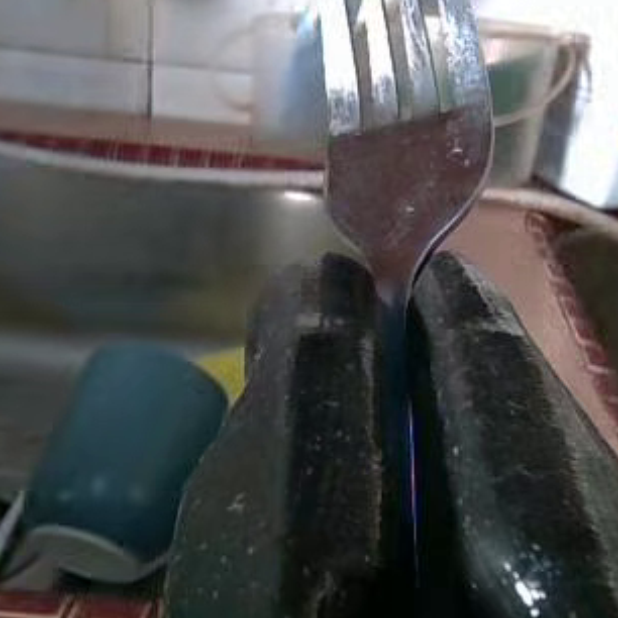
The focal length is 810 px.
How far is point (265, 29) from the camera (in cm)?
49.7
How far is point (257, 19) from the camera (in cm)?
52.8
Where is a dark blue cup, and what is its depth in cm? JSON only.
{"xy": [108, 445], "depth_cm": 38.3}
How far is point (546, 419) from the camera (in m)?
0.065
